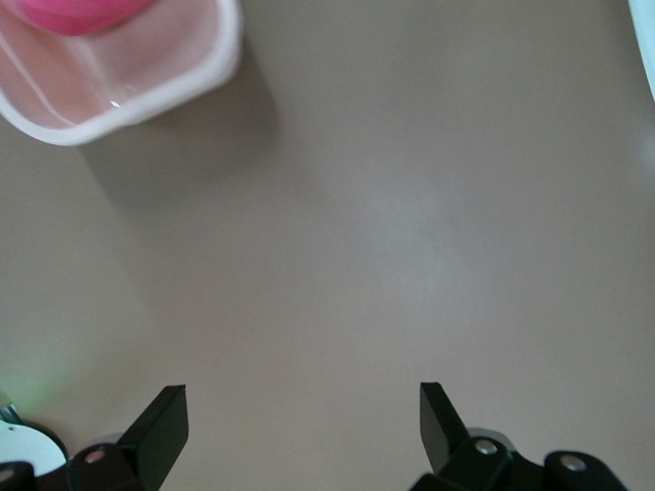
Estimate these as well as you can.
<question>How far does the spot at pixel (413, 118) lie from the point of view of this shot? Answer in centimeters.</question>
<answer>49.3</answer>
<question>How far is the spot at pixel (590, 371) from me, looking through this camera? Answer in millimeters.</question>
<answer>579</answer>
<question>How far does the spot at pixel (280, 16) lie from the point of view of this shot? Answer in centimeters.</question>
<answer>46.4</answer>
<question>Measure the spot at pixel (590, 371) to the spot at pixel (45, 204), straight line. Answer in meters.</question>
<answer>0.800</answer>
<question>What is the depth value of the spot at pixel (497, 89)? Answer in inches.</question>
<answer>19.1</answer>
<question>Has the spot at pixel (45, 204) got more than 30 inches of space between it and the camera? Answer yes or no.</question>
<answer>no</answer>
